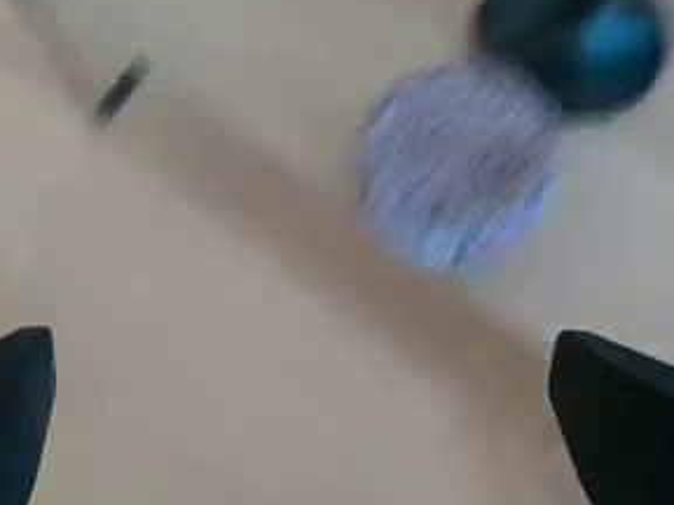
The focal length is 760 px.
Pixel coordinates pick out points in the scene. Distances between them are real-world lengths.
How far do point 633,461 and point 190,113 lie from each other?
386mm

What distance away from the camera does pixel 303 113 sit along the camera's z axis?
44.5 cm

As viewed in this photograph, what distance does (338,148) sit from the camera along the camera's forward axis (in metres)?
0.440

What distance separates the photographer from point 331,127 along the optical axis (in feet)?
1.454

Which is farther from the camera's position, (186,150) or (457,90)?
(186,150)

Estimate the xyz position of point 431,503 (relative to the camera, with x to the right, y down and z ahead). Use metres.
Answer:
(0.046, 0.126, 0.393)

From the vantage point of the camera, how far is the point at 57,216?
0.427m

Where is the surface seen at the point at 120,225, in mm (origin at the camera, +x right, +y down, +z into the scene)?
(-125, -16, 426)

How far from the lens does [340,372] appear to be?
408 millimetres

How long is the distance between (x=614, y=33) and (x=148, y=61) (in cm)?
27.9

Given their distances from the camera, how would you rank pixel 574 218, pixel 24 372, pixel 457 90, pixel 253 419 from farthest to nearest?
pixel 574 218
pixel 253 419
pixel 457 90
pixel 24 372

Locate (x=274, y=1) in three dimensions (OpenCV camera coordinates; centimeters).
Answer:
(-3.9, -15.5, 46.3)

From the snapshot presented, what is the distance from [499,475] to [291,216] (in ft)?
0.569

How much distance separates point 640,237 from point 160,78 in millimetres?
285

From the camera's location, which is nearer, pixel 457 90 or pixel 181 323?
pixel 457 90

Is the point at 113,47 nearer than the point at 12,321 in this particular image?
No

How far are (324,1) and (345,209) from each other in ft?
0.438

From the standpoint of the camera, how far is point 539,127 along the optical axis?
24.1 cm

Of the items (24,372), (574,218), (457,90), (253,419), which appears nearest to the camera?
(24,372)

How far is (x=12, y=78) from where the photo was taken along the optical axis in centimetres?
44.8

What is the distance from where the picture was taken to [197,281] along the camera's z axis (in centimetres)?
41.9

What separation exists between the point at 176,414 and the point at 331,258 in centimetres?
11.9

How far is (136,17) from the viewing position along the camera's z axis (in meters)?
0.460
